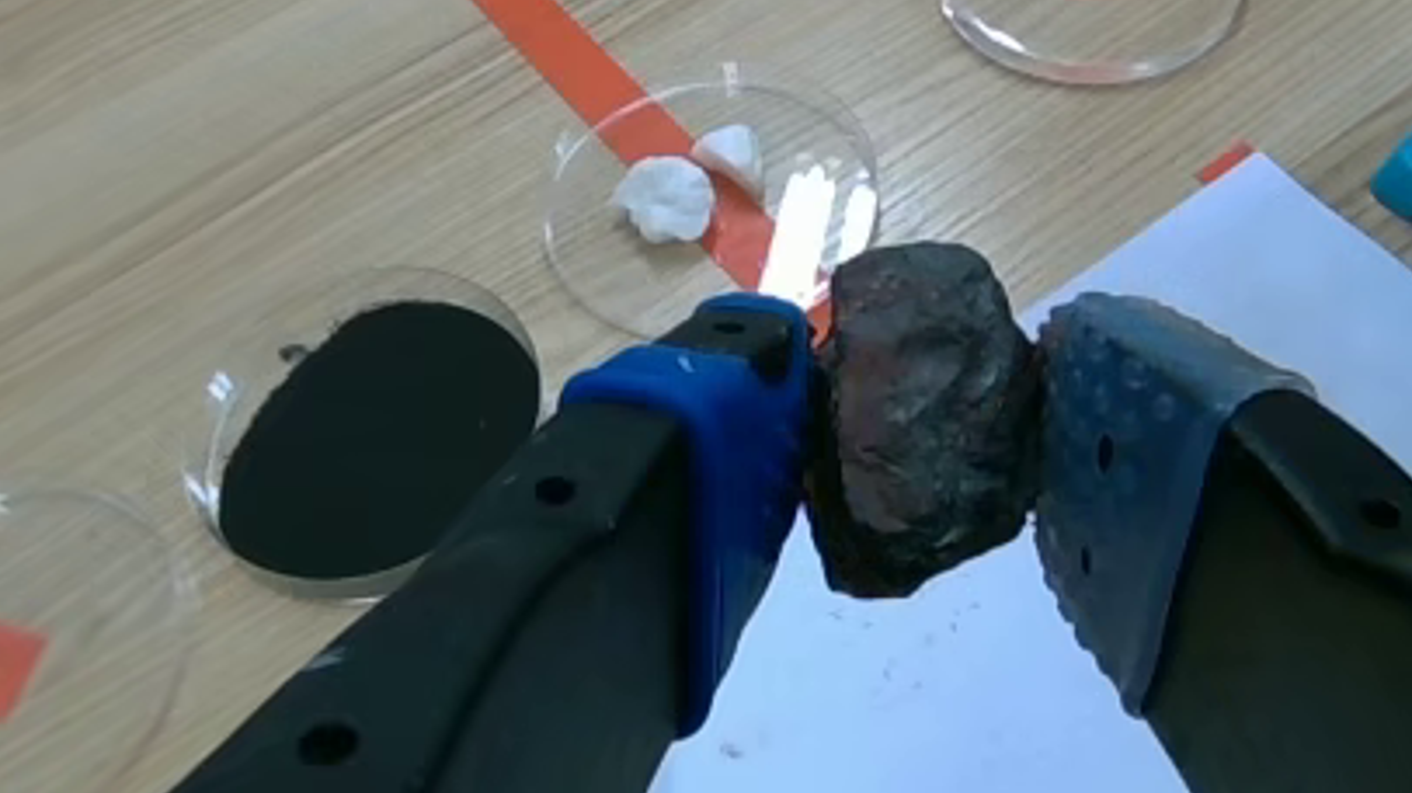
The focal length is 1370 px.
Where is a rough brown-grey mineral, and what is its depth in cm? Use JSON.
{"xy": [933, 387], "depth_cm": 12.8}
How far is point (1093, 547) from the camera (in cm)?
12.8
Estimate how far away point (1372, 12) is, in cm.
39.0
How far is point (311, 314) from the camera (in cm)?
35.6
